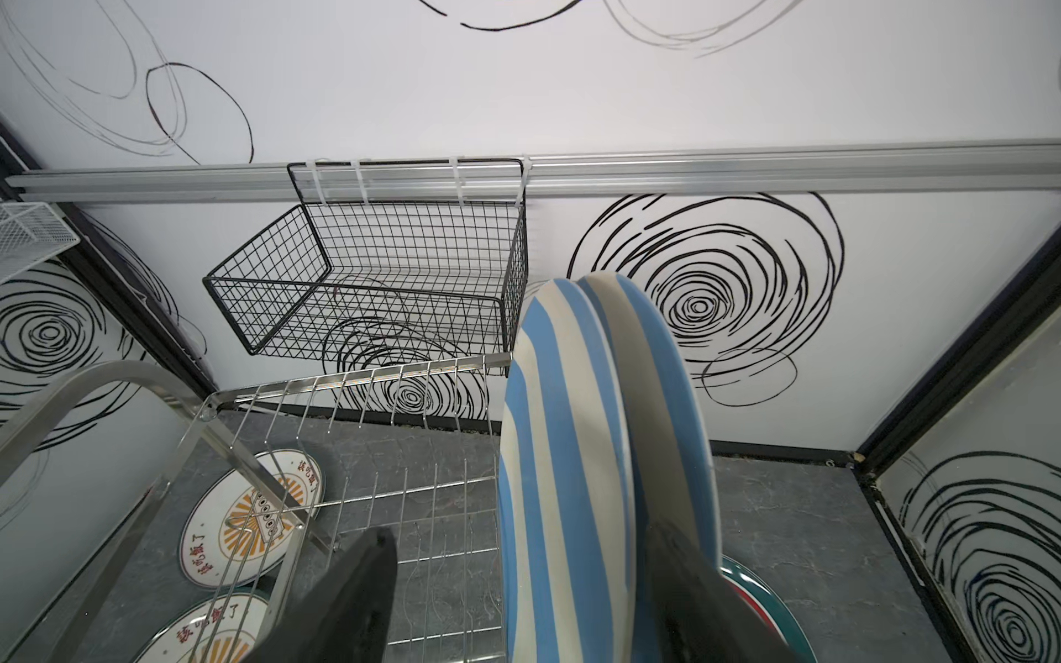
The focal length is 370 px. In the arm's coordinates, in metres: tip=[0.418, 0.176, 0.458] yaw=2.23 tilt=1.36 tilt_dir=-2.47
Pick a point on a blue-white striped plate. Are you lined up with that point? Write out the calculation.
Blue-white striped plate: at (569, 576)
Where the gripper would land if lowered vertically: below the image
Gap right in the image ≈ 0.015 m
Gap up in the image ≈ 0.020 m
Image right, in the arm's axes = (cos(yaw), sin(yaw)) = (cos(2.23), sin(2.23)) = (-0.612, 0.790)
Image up, in the arm's axes = (-sin(yaw), cos(yaw)) = (-0.790, -0.612)
Move = gap right × image right + gap up × image up = 0.015 × (-0.612, 0.790) + 0.020 × (-0.790, -0.612) = (-0.025, 0.000) m
Target = tip + move = (0.418, 0.176) + (-0.025, 0.000) = (0.393, 0.176) m
Length of the move = √((-0.025)² + 0.000²) = 0.025 m
Lined up (within 0.02 m)? 0.025 ≥ 0.02, so no
